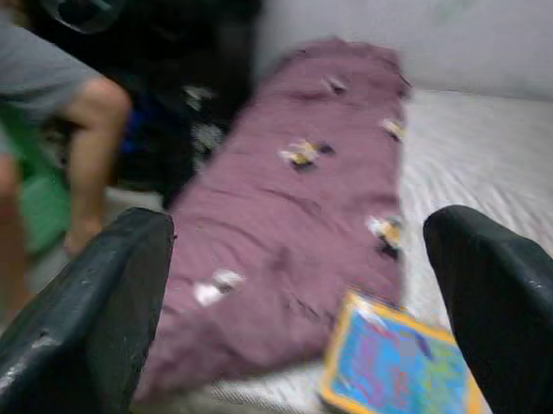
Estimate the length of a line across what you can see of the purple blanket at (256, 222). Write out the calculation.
True size ≈ 40.2 cm
Endpoints: (174, 207), (377, 245)
Apparent size = √((377 - 174)² + (245 - 207)²) = 207 px
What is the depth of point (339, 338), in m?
0.510
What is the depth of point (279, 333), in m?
0.495
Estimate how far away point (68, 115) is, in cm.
98.6
